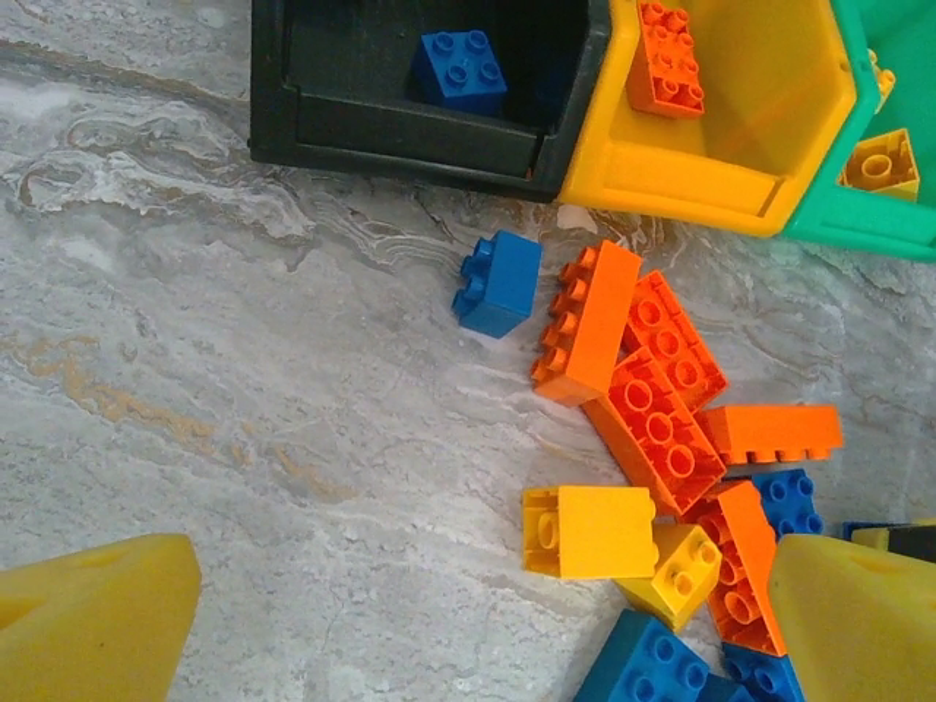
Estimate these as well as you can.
the yellow-orange bin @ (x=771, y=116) camera depth: 273 millimetres
the yellow brick @ (x=582, y=533) camera depth: 201 millimetres
the yellow-orange bin sideways distance from gripper: right: 138 millimetres
the small blue brick @ (x=492, y=303) from gripper fingertips: 131 millimetres
